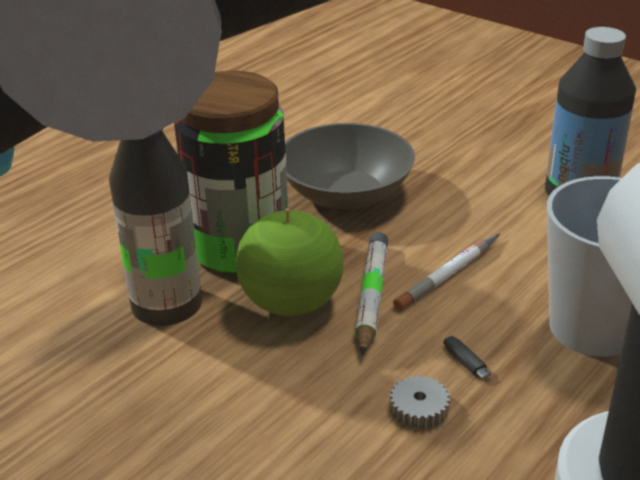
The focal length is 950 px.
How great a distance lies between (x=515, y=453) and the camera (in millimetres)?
574

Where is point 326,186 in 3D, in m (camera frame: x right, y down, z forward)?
(0.006, -0.046, 0.821)

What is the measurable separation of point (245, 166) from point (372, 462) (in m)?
0.227

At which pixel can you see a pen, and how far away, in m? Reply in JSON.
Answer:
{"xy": [442, 273], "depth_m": 0.708}

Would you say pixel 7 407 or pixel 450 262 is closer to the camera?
pixel 7 407

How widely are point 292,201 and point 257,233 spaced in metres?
0.158

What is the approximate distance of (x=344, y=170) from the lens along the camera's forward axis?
2.764 feet

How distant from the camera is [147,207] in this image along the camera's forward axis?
0.621 m

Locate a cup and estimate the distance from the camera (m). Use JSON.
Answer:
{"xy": [583, 272], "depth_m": 0.600}

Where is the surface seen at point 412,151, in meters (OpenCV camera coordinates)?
(0.078, -0.075, 0.802)

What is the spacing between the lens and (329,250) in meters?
0.654

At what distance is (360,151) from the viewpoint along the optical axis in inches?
33.26

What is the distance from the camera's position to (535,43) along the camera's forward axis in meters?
1.070

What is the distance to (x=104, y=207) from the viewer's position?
80.9 cm

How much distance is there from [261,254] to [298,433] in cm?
12.6

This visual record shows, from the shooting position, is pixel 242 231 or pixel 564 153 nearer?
pixel 242 231

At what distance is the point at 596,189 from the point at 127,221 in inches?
12.55

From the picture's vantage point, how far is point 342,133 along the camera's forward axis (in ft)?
2.775
